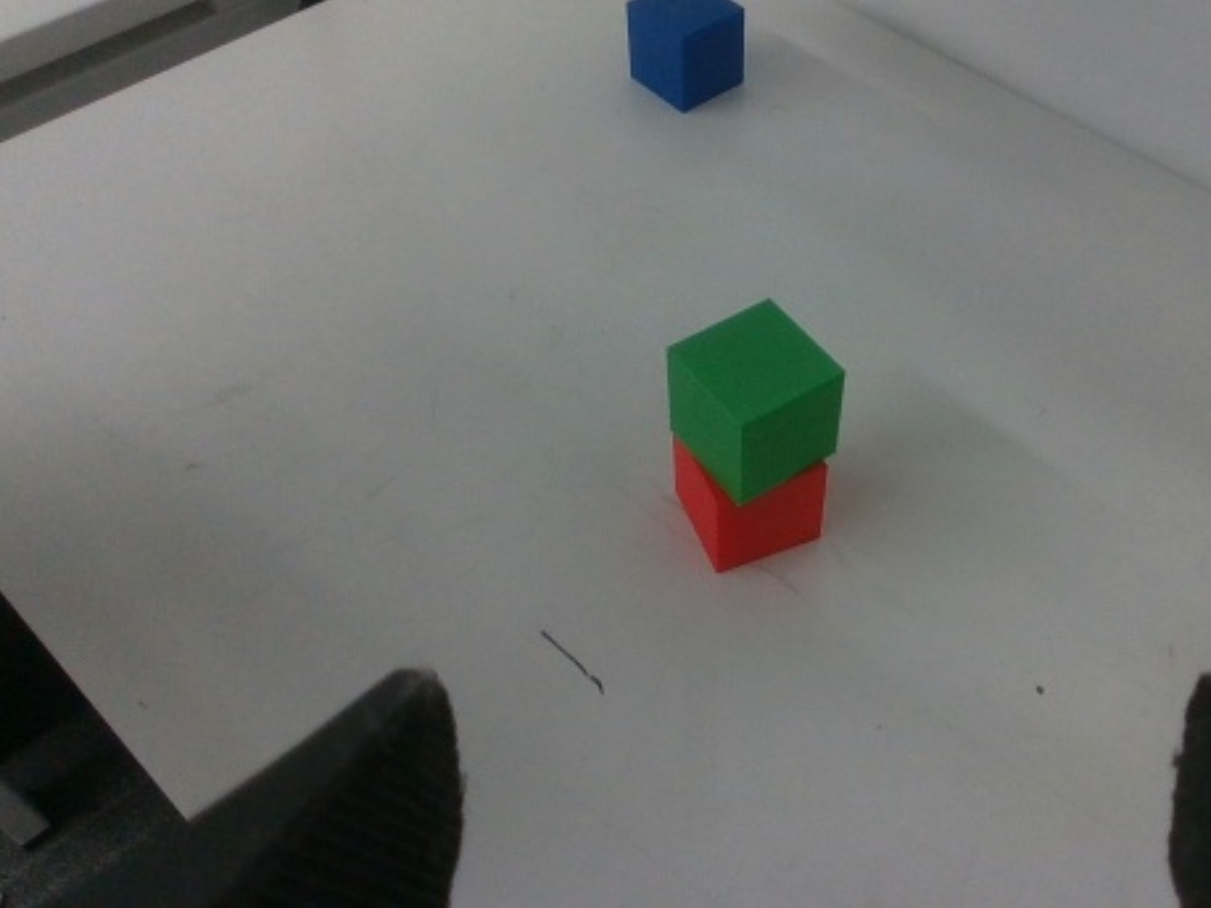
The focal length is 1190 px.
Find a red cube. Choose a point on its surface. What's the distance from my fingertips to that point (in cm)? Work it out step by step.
Where the fingertips would meet: at (826, 748), depth ≈ 11.9 cm
Red cube: at (758, 510), depth ≈ 49.6 cm
Forward = object depth - fingertip depth = 49.6 - 11.9 = 37.7 cm
Right of the fingertips ≈ -0.7 cm
Down from the fingertips ≈ 0.2 cm
Total distance = √(forward² + right² + down²) = √(37.7² + (-0.7)² + 0.2²) = 37.7 cm
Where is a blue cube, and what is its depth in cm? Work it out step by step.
Pixel: (684, 43)
Edge pixels: (631, 43), (742, 43)
Size in pixels = 742 - 631 = 111 px
Real size ≈ 6.7 cm
Depth = focal length · real size / size in pixels = 1190 · 6.7 / 111 = 71.8 cm
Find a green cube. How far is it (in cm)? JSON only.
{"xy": [758, 397], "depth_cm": 44.4}
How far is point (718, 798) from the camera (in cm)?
45.4
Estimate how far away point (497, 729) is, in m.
0.468
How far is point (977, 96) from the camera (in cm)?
75.0
